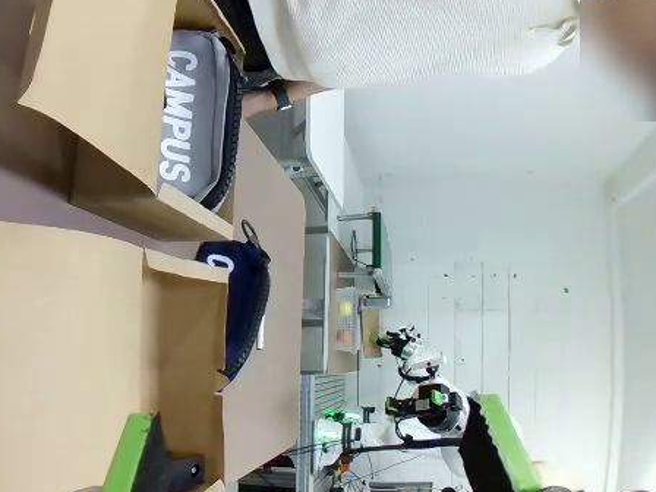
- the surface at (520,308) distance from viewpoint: 3.43m
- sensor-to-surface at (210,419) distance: 0.54m
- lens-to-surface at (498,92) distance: 2.69m
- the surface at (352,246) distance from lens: 2.55m
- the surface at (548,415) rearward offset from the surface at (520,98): 0.48m
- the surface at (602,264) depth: 3.39m
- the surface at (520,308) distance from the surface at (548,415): 0.75m
